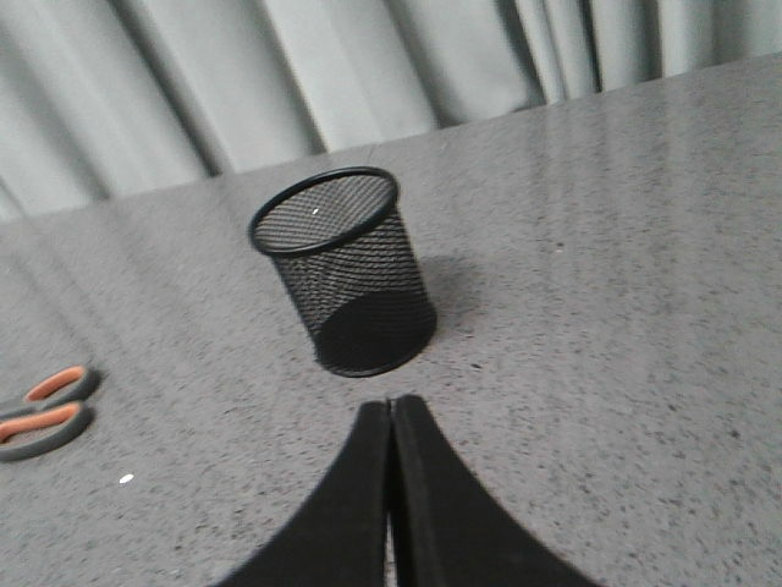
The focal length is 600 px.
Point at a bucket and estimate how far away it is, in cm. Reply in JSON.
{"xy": [345, 278], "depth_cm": 32.0}
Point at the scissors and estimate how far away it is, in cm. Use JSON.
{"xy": [43, 410], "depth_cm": 40.9}
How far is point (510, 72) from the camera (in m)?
0.63
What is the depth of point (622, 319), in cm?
33.3
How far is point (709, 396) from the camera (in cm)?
27.7
